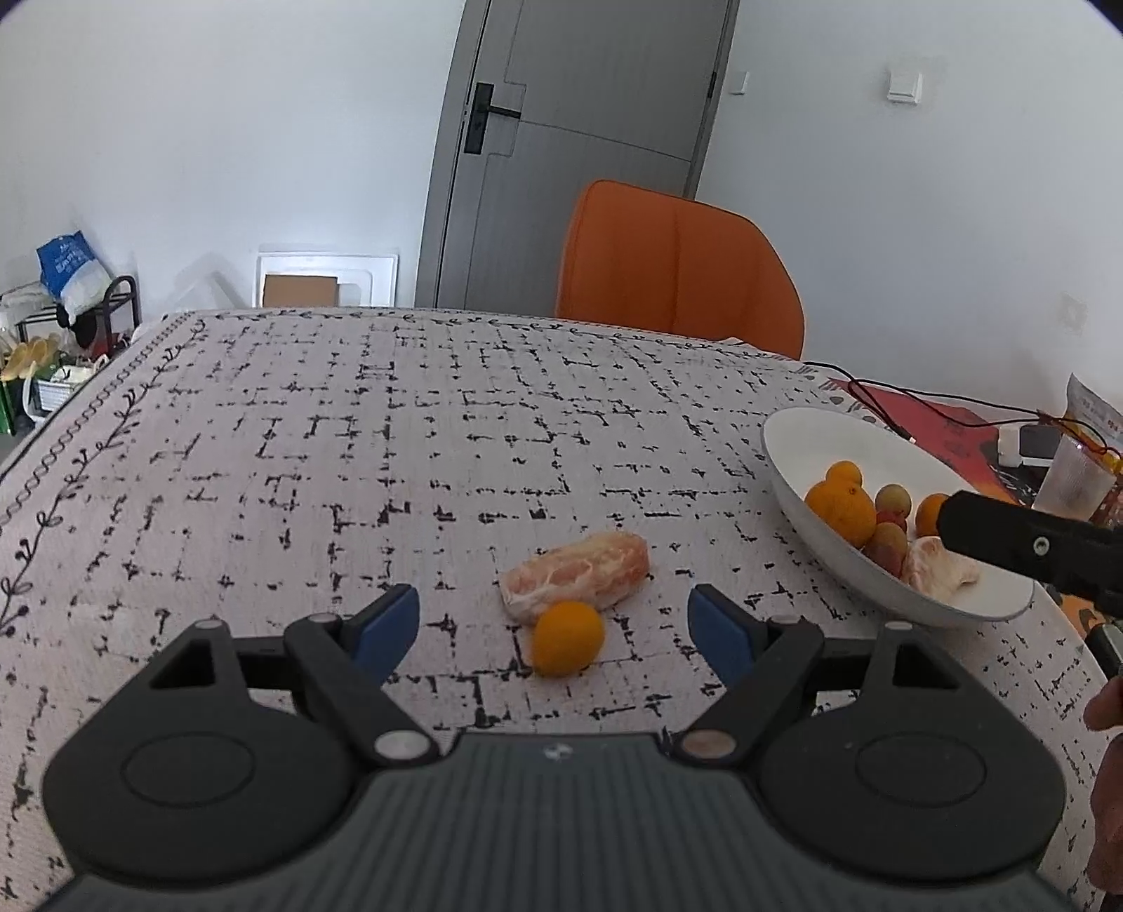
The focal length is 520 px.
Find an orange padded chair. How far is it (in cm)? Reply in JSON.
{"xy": [674, 267], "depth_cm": 79.6}
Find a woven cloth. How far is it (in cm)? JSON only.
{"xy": [351, 450], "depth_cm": 25.1}
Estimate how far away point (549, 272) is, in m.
1.661
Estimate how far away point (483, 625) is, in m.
0.184
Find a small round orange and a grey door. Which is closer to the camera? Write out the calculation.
Small round orange: at (567, 637), depth ≈ 16.7 cm
Grey door: at (576, 141), depth ≈ 143.0 cm
Depths: 16.7 < 143.0
Answer: small round orange
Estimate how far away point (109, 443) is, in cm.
21.2
